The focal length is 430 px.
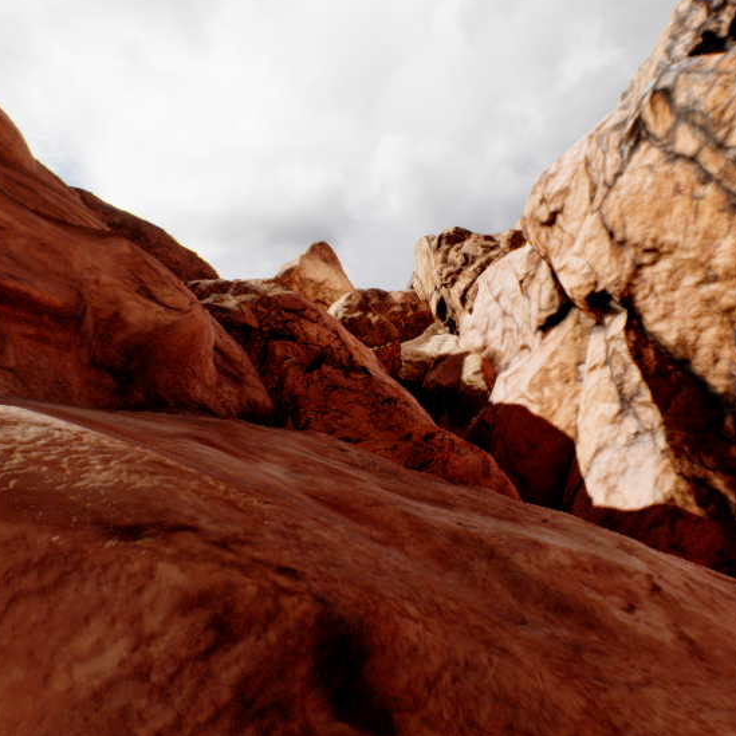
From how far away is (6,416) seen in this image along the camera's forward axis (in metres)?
2.62

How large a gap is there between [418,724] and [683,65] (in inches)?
740

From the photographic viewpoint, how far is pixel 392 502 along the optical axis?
5012 millimetres

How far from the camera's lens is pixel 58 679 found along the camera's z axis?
1668 millimetres

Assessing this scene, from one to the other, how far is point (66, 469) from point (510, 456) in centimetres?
2069

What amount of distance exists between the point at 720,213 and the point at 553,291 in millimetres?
10436

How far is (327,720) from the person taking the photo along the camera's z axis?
7.04ft

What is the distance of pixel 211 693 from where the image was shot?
1.86 meters

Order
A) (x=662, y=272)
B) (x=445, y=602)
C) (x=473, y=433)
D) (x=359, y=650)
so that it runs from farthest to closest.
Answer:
(x=473, y=433) > (x=662, y=272) > (x=445, y=602) > (x=359, y=650)

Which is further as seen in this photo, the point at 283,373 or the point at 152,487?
the point at 283,373

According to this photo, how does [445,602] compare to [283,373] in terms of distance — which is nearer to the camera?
[445,602]

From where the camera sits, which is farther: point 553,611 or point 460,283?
point 460,283

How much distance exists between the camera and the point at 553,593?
4.07 metres

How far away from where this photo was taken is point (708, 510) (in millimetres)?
12693

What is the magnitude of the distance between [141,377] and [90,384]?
146 cm

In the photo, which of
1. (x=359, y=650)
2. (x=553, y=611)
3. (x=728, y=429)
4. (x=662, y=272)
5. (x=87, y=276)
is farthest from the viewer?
(x=662, y=272)

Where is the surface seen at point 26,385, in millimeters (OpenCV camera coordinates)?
(-4654, 217, 6170)

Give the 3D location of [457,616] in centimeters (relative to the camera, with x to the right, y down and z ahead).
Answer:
(63, 170, 302)

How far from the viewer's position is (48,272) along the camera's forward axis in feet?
26.7

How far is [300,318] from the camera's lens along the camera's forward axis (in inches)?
836

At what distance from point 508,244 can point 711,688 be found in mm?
45582

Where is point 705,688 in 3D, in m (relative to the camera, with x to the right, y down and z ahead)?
(2.63, 2.48, 3.34)

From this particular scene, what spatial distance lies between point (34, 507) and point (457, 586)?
3.19 meters
